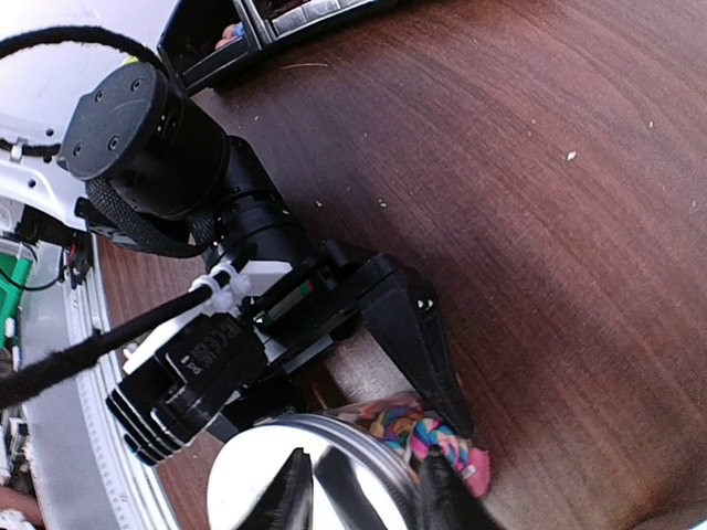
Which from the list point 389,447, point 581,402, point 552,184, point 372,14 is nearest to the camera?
point 389,447

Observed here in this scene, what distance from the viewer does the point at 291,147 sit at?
273 mm

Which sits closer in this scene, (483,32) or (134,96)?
(134,96)

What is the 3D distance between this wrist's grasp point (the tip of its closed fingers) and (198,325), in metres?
0.062

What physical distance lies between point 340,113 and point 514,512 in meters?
0.274

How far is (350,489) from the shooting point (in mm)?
91

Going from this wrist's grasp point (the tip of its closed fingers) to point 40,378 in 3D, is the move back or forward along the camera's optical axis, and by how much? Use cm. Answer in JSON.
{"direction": "back", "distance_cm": 3.7}

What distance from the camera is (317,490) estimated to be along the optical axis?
95mm

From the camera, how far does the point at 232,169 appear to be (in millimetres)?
189

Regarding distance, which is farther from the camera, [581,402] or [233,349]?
[581,402]

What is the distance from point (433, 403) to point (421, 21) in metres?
0.260

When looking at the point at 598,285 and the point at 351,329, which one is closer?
the point at 598,285

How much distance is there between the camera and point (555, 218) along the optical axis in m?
0.172

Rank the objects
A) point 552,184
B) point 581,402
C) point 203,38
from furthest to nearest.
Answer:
point 203,38 > point 552,184 > point 581,402

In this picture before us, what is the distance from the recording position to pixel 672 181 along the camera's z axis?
143mm

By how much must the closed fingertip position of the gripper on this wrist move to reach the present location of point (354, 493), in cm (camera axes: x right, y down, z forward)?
(-0.3, 0.9, -0.2)

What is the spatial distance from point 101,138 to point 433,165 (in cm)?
17.4

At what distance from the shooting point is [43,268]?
1.872 ft

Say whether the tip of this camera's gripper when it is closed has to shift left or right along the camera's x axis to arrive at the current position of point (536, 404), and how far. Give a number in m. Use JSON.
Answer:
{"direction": "right", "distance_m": 0.084}

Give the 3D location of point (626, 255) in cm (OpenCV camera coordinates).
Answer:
(13.1, -0.3, 15.1)

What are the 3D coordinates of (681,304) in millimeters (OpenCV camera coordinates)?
(154, 20, 132)

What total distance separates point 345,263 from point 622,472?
16.5 centimetres

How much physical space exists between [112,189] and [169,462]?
0.871ft

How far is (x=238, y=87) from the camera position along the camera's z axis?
334mm

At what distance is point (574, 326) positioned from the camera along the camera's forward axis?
157 millimetres

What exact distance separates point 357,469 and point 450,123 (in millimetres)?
194

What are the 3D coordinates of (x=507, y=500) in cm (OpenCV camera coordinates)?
(7.4, 11.9, 15.1)
